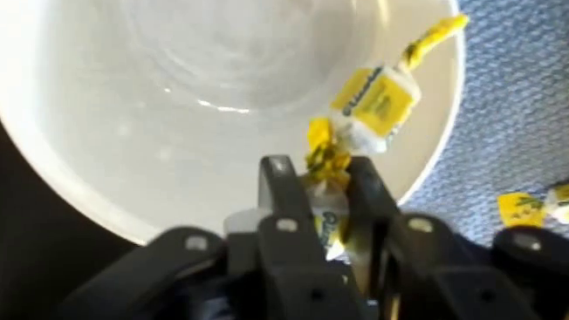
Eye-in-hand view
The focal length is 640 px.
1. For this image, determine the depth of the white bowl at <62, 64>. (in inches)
8.9 in
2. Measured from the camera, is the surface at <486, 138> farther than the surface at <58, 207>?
nope
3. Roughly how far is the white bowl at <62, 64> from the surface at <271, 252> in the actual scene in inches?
5.6 in
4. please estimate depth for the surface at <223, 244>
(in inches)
4.8 in
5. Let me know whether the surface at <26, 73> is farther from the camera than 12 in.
nope
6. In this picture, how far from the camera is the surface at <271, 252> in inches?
4.7 in
